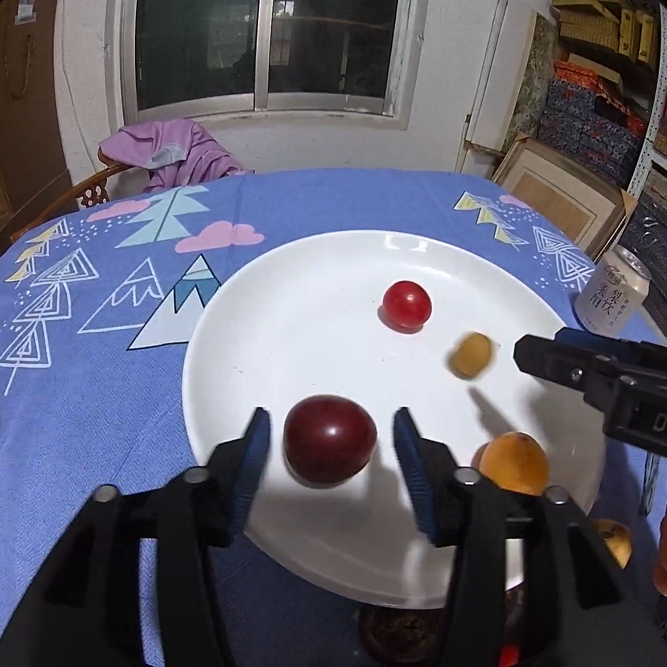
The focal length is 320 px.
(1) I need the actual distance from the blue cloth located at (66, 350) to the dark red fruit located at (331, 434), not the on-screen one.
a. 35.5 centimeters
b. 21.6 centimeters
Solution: b
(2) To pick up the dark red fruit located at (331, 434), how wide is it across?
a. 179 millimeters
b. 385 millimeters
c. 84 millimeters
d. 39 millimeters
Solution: d
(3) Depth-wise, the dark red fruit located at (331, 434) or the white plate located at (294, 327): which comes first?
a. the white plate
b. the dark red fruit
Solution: b
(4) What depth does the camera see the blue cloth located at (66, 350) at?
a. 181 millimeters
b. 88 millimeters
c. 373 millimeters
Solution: a
